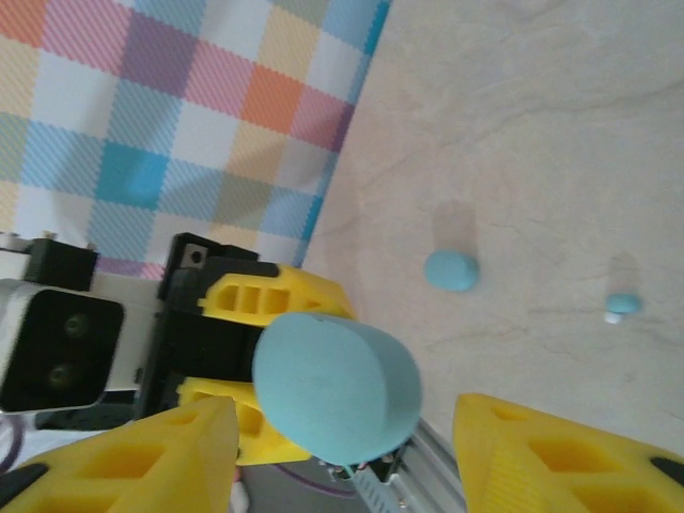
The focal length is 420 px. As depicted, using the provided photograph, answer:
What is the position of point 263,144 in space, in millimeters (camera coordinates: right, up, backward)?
(-122, 188, -697)

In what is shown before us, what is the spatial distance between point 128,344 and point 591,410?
0.342 meters

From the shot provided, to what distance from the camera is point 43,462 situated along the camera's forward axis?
64mm

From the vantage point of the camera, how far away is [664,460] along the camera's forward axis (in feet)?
0.204

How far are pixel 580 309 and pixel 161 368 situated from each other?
32.9 centimetres

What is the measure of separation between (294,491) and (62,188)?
0.572 m

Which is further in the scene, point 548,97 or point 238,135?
point 238,135

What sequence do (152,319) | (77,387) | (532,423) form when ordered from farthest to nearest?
(152,319), (77,387), (532,423)

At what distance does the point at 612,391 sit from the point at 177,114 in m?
0.624

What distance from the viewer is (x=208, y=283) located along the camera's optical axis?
177 millimetres

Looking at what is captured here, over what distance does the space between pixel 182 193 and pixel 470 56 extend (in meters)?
0.458

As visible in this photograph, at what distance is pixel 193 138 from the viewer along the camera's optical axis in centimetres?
64.1

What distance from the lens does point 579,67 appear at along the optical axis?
383mm

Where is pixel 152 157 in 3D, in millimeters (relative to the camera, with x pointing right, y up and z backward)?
(-275, 150, -623)

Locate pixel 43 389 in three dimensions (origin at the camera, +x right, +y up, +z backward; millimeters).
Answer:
(-101, -45, -143)

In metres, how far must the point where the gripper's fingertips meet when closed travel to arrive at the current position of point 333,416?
0.026

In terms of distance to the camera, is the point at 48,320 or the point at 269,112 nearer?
the point at 48,320

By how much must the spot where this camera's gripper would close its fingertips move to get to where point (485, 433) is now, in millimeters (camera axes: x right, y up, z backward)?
(25, 4, 19)

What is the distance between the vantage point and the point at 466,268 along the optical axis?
1.408 ft

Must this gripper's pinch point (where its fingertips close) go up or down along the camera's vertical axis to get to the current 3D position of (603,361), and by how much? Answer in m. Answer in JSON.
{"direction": "down", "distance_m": 0.048}

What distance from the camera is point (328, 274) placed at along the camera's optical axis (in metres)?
0.679

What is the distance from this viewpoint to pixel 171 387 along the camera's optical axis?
180 millimetres

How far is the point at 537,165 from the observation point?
1.330ft

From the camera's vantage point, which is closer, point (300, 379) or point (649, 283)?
point (300, 379)

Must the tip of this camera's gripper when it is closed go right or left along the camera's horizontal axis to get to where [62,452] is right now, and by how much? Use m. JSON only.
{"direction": "left", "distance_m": 0.045}

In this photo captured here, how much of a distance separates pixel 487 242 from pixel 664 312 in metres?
0.168

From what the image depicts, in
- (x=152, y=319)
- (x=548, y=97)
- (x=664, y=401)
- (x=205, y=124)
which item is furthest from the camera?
(x=205, y=124)
